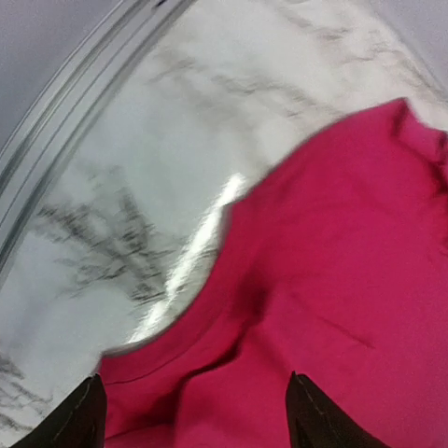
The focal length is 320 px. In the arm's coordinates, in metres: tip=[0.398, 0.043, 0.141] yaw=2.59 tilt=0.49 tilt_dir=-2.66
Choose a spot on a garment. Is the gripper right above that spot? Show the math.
Garment: pixel (335, 285)
Where the gripper would land: (150, 305)
Gap right in the picture ~ 0.152 m
Gap up in the picture ~ 0.003 m
Picture right, in the arm's axes = (cos(yaw), sin(yaw)) = (cos(2.59), sin(2.59)) = (-0.852, 0.524)
Picture up, in the arm's axes = (-sin(yaw), cos(yaw)) = (-0.524, -0.852)
Move = gap right * picture right + gap up * picture up = 0.152 * (-0.852, 0.524) + 0.003 * (-0.524, -0.852) = (-0.131, 0.077) m
Goal = tip + move = (0.398, 0.043) + (-0.131, 0.077) = (0.267, 0.120) m
Distance to move = sqrt((-0.131)**2 + 0.077**2) = 0.152 m
Lined up (within 0.02 m)? 0.152 >= 0.02, so no
